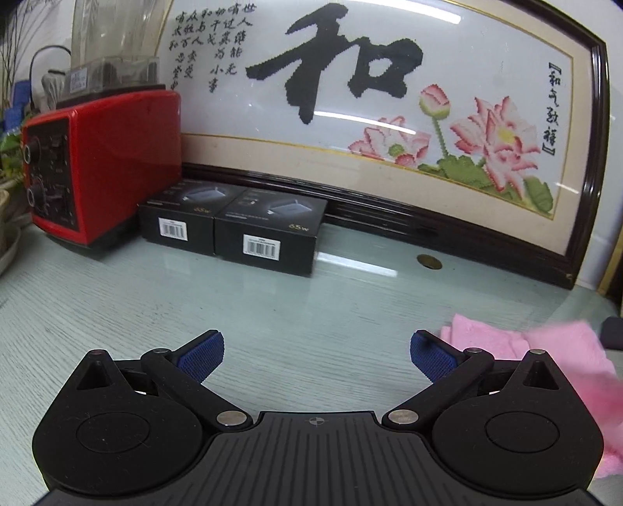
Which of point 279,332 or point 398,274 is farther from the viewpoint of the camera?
point 398,274

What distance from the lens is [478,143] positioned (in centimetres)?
32.4

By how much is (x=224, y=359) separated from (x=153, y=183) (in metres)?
0.241

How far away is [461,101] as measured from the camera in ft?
1.017

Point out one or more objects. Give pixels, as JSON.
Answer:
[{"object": "pale green glass-topped bench", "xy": [273, 311]}]

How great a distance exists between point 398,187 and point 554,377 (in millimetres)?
332

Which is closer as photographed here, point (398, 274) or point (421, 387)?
point (421, 387)

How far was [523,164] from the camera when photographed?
0.315 meters

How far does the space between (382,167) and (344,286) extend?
17.7 cm

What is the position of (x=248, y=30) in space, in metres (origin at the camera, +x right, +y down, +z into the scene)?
(-0.105, -0.351, 0.324)

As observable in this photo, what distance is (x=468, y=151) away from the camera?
33.0cm

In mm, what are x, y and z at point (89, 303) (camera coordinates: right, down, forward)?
(-207, 36, 202)

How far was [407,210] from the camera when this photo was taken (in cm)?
36.4

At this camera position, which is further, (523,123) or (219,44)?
(219,44)

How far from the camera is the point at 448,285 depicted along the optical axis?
315 millimetres

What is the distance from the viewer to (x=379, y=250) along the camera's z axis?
0.357 metres

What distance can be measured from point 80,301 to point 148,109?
218 mm

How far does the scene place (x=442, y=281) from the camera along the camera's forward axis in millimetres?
319
